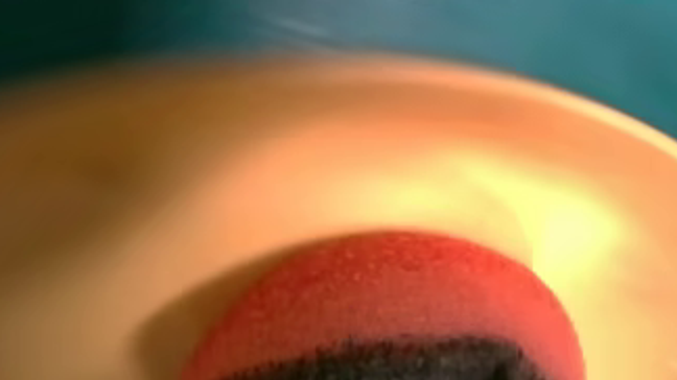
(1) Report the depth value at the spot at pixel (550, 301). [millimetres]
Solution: The depth is 97 mm.
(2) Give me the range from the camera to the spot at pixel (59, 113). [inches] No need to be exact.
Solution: Close to 3 in.
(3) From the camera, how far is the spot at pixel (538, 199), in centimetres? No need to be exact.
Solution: Maybe 9 cm.
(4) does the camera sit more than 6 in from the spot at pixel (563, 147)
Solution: no
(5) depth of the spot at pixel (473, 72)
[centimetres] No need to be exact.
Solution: About 9 cm.
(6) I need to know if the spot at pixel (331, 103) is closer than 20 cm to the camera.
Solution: yes
